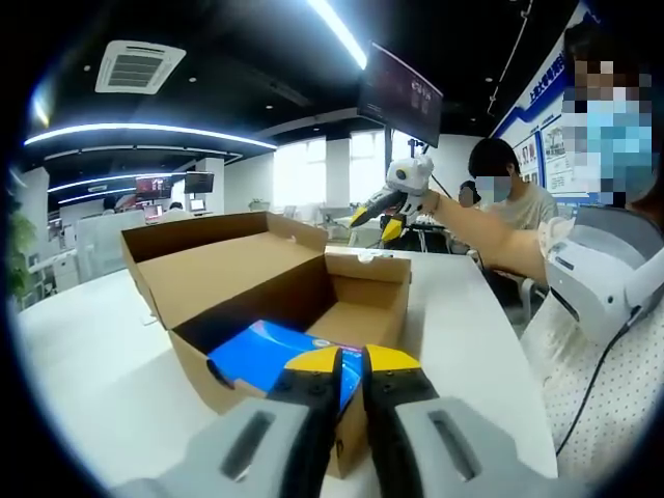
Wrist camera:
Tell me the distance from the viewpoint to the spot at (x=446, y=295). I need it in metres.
0.42
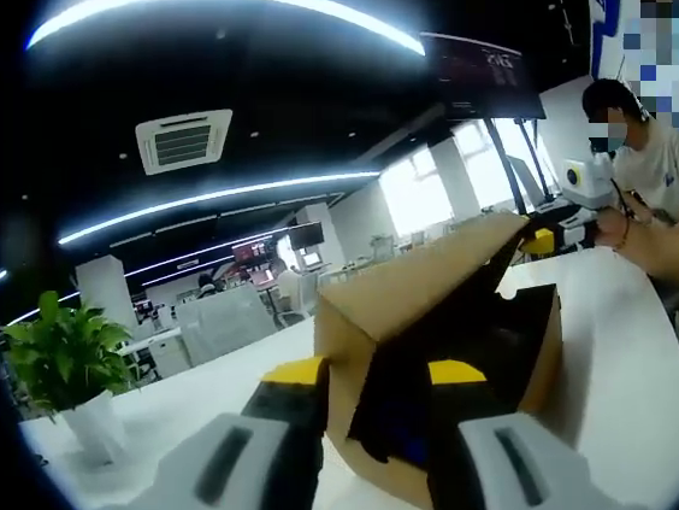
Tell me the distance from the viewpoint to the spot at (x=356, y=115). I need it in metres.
3.09
